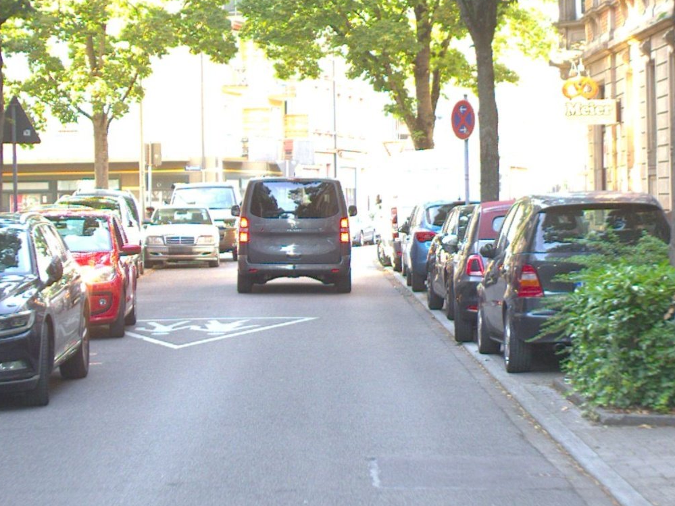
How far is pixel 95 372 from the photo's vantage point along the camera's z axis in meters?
20.4

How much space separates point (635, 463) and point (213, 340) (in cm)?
1231

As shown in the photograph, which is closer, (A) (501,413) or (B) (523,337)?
(A) (501,413)

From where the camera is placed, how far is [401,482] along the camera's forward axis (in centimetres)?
1317

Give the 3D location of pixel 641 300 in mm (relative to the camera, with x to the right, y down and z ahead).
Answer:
(2107, 325, 16058)

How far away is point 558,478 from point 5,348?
5447 millimetres

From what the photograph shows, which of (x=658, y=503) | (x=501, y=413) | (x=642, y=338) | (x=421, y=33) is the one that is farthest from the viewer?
(x=421, y=33)

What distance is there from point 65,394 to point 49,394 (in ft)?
1.05

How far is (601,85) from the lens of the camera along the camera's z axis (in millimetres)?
47887

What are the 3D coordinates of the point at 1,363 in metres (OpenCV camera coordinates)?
(-2.47, 0.81, 17.02)

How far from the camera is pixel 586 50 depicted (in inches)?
2130

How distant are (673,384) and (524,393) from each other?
12.0 feet

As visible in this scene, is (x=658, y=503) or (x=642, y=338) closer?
(x=658, y=503)

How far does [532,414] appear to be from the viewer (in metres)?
17.6

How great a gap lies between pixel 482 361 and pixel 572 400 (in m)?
4.95

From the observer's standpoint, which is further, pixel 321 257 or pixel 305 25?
pixel 305 25

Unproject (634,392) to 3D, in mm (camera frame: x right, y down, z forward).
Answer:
(2057, 957, 16017)

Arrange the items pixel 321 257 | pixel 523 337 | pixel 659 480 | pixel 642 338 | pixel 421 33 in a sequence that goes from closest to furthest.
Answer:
pixel 659 480 < pixel 642 338 < pixel 523 337 < pixel 321 257 < pixel 421 33

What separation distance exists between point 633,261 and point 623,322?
6.21 feet

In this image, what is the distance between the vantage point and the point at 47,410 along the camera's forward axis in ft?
57.9

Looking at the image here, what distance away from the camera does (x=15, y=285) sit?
17980 mm

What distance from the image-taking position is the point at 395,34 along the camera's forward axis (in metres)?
50.6

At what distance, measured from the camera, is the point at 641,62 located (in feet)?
152
